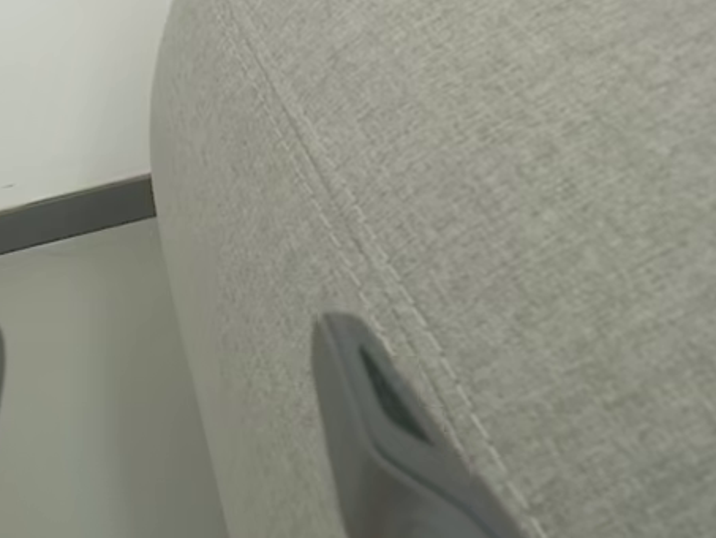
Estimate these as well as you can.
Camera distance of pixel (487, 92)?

Close to 18.5 cm.

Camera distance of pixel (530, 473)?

Close to 13.6 cm.

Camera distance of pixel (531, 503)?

Close to 13.4 cm.

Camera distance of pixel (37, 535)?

Close to 47.9 cm.

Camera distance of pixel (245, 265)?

Close to 21.8 cm.

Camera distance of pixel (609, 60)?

Close to 18.0 cm.

